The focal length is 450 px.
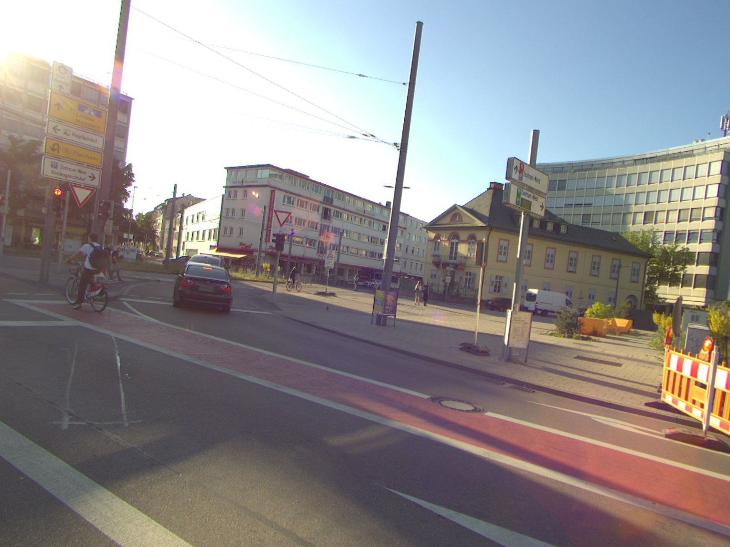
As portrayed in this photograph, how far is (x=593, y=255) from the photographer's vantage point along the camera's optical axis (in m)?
57.6

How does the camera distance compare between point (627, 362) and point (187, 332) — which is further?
point (627, 362)

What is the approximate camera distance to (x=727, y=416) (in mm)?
8076

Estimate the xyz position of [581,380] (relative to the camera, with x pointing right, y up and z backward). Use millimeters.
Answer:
(4850, -2314, -10101)

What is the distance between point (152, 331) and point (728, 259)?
81.0 metres

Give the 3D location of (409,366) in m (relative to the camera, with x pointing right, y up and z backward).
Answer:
(0.94, -1.90, -9.49)

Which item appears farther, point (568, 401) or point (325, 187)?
point (325, 187)

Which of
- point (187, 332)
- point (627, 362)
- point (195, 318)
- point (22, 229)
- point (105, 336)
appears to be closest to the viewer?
point (105, 336)

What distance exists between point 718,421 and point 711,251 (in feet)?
242

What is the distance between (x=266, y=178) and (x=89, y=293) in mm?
58706

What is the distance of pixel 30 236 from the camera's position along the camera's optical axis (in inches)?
1999

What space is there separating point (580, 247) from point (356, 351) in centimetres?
5396

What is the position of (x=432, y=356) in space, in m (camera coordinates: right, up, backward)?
(1.65, -1.95, -11.01)

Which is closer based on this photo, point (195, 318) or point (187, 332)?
point (187, 332)

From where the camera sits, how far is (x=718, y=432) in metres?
7.29

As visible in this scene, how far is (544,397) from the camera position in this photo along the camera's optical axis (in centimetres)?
833

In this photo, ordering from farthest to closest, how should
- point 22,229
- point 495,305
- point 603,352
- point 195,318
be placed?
point 22,229 → point 495,305 → point 603,352 → point 195,318

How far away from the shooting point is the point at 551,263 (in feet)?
182

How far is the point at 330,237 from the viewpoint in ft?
259

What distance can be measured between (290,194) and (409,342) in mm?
60743

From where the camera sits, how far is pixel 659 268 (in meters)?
62.1

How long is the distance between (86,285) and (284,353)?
546 cm

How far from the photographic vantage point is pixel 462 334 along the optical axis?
54.3 feet
